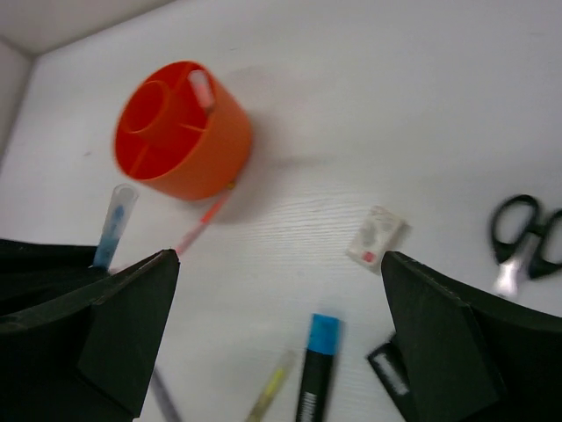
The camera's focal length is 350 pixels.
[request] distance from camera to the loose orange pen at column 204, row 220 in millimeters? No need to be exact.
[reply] 431mm
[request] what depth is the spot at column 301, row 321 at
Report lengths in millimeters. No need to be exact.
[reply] 338mm
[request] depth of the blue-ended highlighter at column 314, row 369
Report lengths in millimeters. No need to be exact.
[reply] 304mm
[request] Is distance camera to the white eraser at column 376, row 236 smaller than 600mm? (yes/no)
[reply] yes
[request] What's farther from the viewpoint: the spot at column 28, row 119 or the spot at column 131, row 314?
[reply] the spot at column 28, row 119
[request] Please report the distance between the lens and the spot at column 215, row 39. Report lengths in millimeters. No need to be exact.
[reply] 535mm
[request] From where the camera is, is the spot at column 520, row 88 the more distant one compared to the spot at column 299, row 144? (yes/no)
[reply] no
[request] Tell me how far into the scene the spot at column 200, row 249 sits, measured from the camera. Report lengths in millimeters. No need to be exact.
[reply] 420mm
